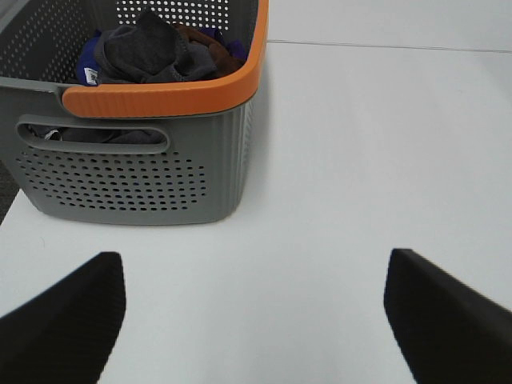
Vertically in the frame, which direction is the grey perforated basket seen at (136, 180) from the towel seen at (148, 54): down or up?
Answer:
down
The camera is staying still. Which way should the grey perforated basket seen at (136, 180) move so it's centred from side to side in the photo?
Answer:
right
So in this frame, is the gripper off to the right or the left of the towel seen at (148, 54)?
Answer:
right
Is the straight-line separation between the brown cloth seen at (212, 48) and the gripper's fingertips at most 20 cm? Yes or no?
Answer:
no
